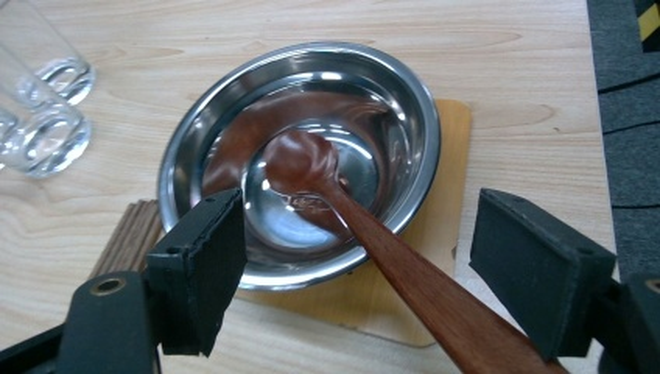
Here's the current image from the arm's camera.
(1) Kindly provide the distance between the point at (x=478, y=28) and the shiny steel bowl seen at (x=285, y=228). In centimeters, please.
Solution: approximately 19.1 centimeters
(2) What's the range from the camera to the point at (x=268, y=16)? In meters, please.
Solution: approximately 0.302 meters
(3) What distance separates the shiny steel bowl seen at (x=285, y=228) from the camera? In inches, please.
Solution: approximately 7.2 inches
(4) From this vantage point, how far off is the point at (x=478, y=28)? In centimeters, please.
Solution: approximately 23.4 centimeters
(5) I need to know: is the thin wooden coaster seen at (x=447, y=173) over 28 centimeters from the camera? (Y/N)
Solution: N
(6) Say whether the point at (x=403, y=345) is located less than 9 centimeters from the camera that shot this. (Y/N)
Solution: N
